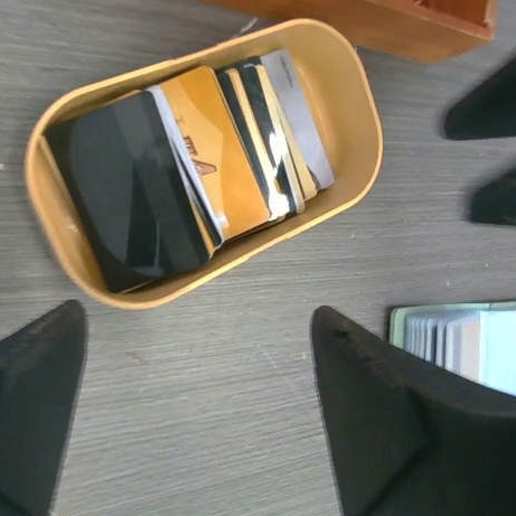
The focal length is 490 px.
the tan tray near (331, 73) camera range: 274 millimeters
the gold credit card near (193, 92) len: 85 millimeters
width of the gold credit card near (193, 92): 27 millimeters
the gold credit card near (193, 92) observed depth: 240 millimeters
